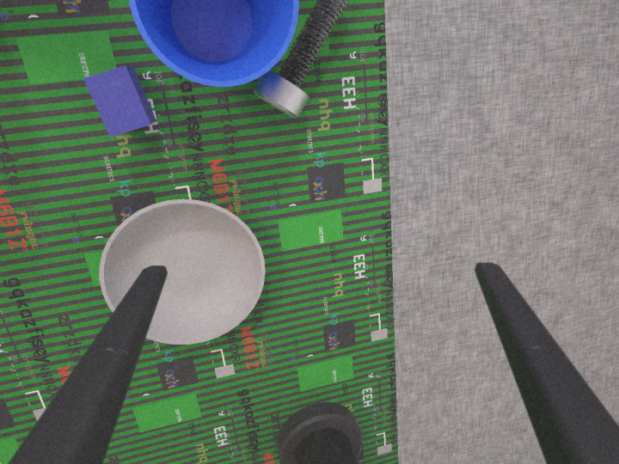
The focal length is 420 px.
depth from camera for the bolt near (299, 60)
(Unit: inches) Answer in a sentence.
Seen from the camera, the bolt near (299, 60) lies at a depth of 11.7 inches.
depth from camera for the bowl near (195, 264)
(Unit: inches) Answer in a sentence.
Seen from the camera, the bowl near (195, 264) lies at a depth of 13.9 inches.
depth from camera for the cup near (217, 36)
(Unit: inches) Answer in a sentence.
Seen from the camera, the cup near (217, 36) lies at a depth of 11.9 inches.
